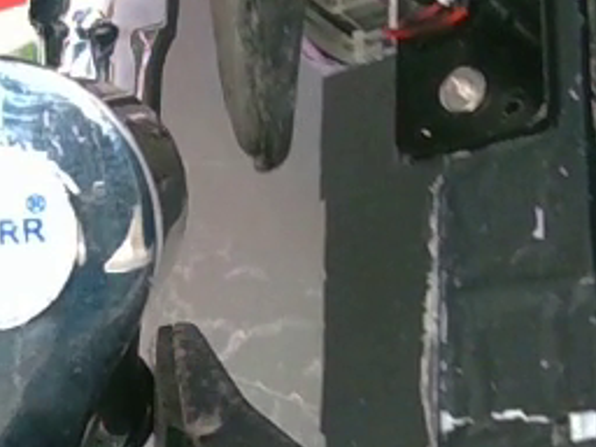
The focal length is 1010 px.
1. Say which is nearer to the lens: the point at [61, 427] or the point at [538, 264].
The point at [61, 427].
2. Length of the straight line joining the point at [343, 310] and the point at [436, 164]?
About 0.074m.
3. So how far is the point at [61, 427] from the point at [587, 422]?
About 0.312m.
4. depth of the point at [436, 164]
About 0.439m.
